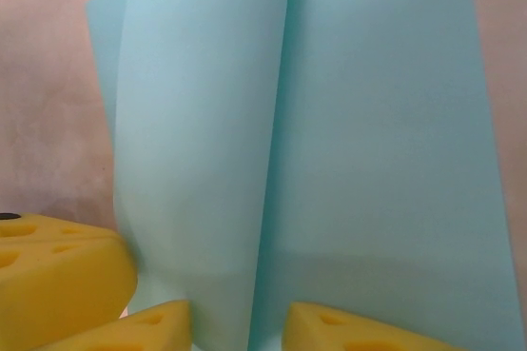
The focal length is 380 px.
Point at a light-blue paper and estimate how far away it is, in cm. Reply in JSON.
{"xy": [373, 219], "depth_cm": 7.6}
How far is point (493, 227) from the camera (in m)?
0.066
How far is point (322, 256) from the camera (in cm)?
8.2
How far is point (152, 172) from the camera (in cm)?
9.4
